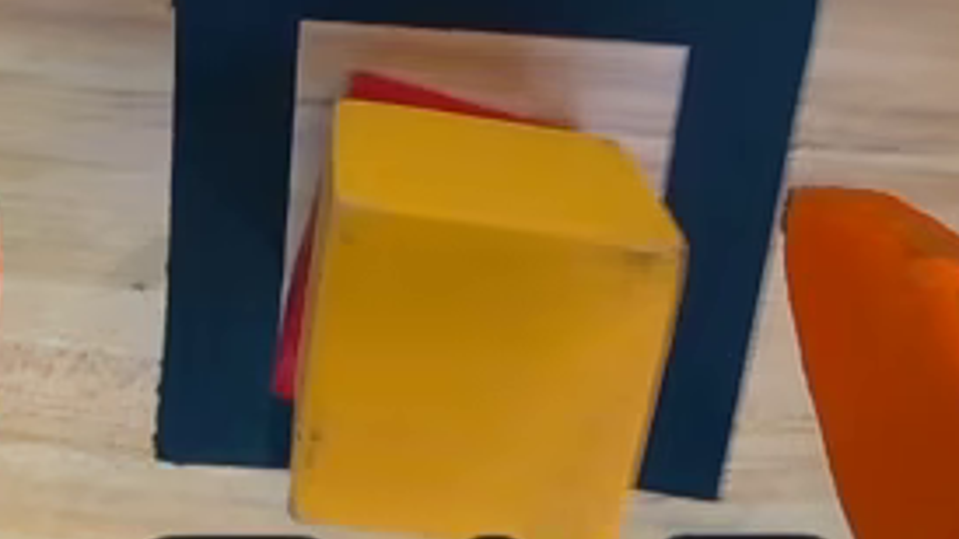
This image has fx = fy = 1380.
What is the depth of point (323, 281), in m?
0.15
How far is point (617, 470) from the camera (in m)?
0.15
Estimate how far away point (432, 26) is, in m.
0.22
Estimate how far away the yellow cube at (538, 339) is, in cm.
15.0
